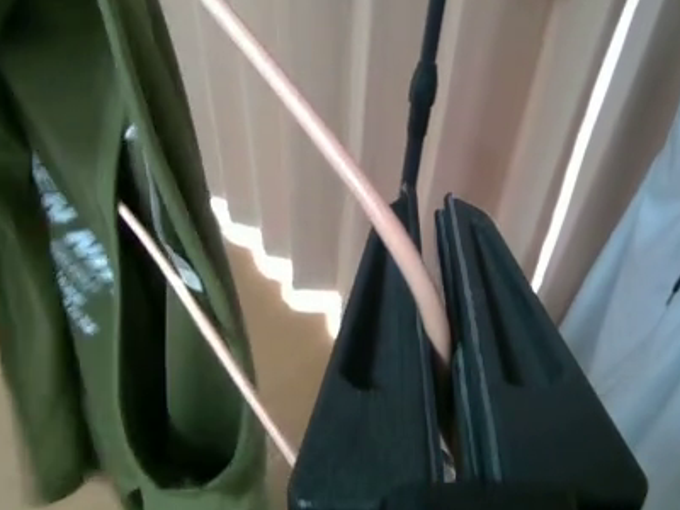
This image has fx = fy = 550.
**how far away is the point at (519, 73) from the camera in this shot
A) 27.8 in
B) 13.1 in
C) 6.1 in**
A) 27.8 in

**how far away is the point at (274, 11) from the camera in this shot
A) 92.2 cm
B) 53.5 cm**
A) 92.2 cm

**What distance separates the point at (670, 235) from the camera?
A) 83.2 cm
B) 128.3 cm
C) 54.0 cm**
C) 54.0 cm

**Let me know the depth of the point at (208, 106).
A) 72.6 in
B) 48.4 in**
B) 48.4 in

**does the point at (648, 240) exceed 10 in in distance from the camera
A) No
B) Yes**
B) Yes

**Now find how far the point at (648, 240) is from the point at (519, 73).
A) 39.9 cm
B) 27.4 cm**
B) 27.4 cm

